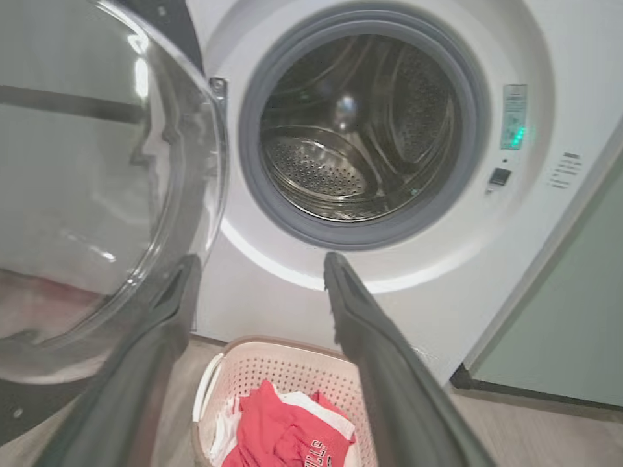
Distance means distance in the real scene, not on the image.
The direct distance between the spot at pixel (322, 218) and the spot at pixel (320, 399) works out to 33.4 centimetres.
The spot at pixel (285, 65) sits 40.8 centimetres from the camera.
The spot at pixel (263, 270) lies at a distance from the spot at pixel (215, 429) of about 27.0 centimetres.
Along the camera's viewing axis, the spot at pixel (263, 270) is 57.2 centimetres out.
When the spot at pixel (320, 399) and the spot at pixel (240, 26) are compared by camera distance, the farther is the spot at pixel (320, 399).
The distance between the camera and the spot at pixel (215, 429) comes out to 51.0 centimetres.
